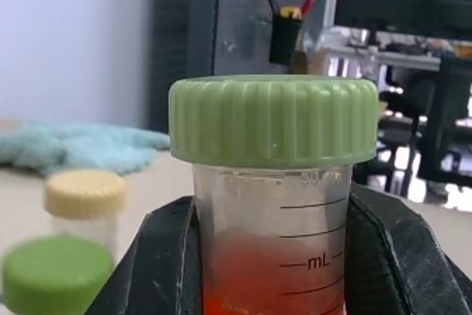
distance camera the green cap at (283, 123)
The depth is 75 mm.

Width of the green cap at (283, 123) please.
roughly 13 mm

How long is the green cap at (283, 123) in actual size?
Roughly 31 mm.

